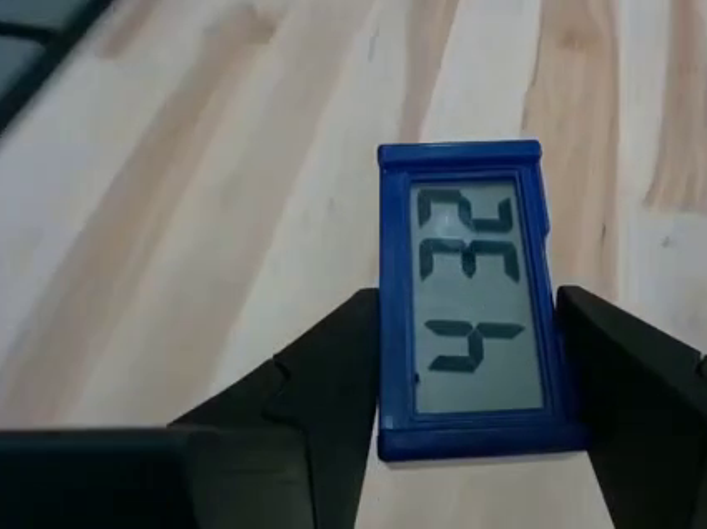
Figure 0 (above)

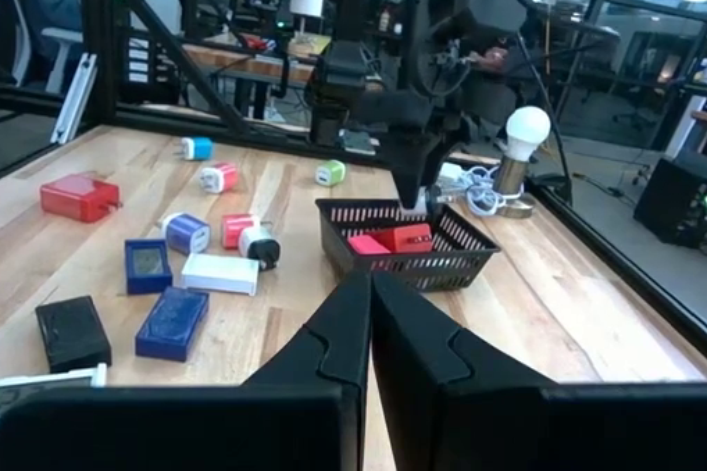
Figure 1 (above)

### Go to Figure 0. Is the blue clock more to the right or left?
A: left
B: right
B

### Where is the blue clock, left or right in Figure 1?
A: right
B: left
B

